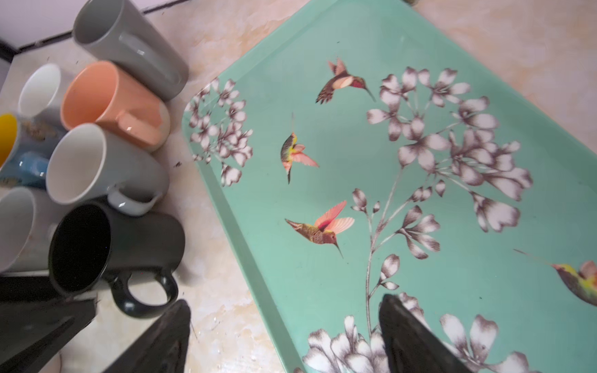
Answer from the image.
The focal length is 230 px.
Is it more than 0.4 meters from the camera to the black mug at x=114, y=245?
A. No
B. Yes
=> A
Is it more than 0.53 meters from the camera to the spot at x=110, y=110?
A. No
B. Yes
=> A
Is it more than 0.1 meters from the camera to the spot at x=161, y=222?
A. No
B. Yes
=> B
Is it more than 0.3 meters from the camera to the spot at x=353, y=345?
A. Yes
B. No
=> B
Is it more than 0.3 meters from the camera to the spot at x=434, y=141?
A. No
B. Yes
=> A
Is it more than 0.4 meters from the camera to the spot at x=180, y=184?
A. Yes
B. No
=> B
